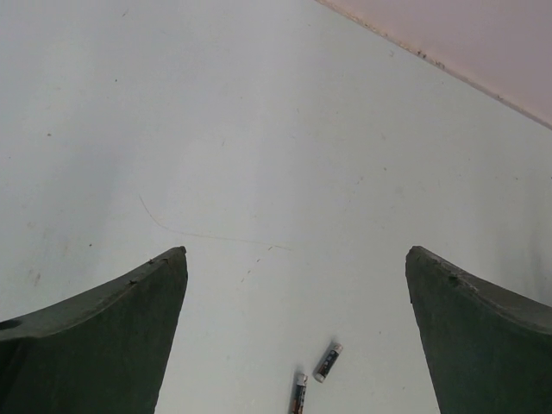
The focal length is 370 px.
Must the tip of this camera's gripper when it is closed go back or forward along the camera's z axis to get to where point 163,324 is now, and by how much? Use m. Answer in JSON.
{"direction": "back", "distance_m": 0.024}

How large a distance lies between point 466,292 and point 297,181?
354 millimetres

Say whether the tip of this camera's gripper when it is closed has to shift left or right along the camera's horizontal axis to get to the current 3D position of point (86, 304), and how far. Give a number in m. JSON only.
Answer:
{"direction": "left", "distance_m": 0.053}

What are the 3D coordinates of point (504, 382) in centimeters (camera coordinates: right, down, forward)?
(4.8, 3.7, 7.4)

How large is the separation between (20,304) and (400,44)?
0.661m

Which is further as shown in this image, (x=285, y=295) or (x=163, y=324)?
(x=285, y=295)

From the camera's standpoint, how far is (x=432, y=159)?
1.835 ft

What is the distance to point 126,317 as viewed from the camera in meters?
0.099

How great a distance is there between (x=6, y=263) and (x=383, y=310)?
1.218 feet

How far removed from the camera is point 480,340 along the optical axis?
0.084 metres

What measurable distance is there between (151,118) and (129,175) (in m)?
0.068

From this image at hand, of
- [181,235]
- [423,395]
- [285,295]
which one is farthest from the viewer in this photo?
[423,395]

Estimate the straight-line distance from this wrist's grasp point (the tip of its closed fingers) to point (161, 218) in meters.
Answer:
0.244

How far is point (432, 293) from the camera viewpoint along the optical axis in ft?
0.375

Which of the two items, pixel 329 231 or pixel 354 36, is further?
pixel 354 36

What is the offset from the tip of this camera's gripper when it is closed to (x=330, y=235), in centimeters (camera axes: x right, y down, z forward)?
(5.7, 1.5, 28.7)

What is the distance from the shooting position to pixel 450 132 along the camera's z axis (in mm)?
603

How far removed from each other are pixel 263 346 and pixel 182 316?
0.084 metres

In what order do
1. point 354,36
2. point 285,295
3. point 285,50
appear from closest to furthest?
point 285,295 → point 285,50 → point 354,36

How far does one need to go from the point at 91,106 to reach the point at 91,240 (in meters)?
0.133

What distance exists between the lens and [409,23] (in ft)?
2.007

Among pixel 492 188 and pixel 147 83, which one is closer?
pixel 147 83

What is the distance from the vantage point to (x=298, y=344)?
1.239 feet

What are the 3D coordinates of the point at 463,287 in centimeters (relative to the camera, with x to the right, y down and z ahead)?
(5.0, 2.2, 9.6)

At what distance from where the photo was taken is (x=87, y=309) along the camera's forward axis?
0.087m

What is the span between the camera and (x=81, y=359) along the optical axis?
3.14 inches

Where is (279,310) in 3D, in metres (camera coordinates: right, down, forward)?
(0.004, 0.106, 0.380)
